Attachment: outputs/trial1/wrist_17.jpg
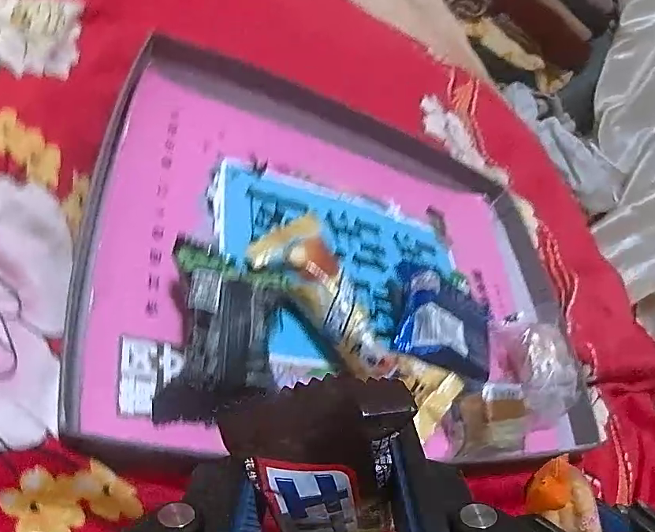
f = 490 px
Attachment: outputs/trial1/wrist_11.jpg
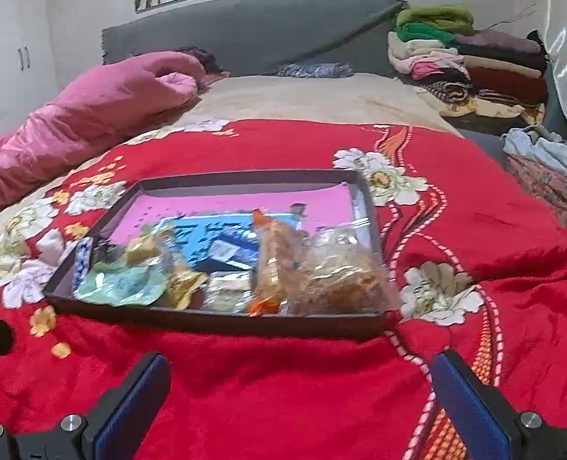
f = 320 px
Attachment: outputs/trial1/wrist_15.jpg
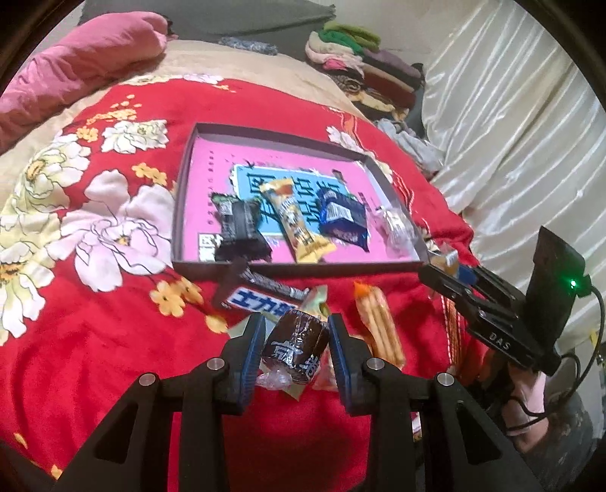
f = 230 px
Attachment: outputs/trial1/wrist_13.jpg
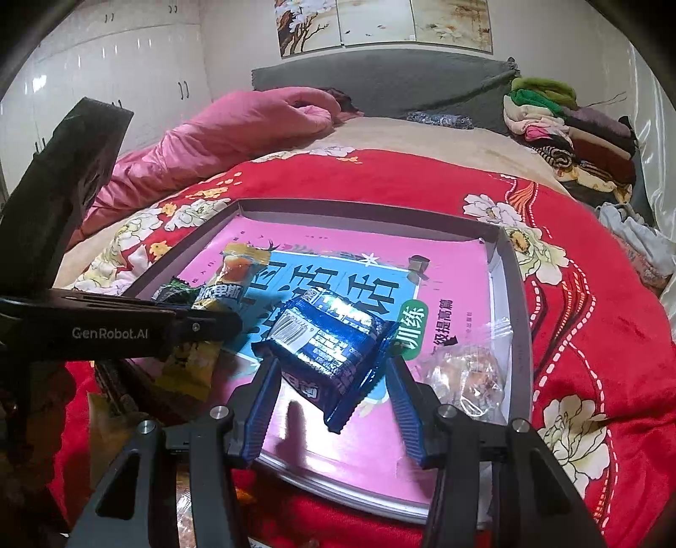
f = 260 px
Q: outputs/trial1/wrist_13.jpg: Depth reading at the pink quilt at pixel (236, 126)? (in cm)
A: 58 cm
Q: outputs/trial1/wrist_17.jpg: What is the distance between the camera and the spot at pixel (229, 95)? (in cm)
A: 28 cm
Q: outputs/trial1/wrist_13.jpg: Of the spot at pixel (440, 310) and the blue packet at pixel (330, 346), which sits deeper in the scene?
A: The spot at pixel (440, 310)
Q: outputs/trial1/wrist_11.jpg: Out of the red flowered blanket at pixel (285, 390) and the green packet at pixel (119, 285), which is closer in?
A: The red flowered blanket
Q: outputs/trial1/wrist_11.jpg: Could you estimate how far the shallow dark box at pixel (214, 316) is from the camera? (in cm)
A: 20 cm
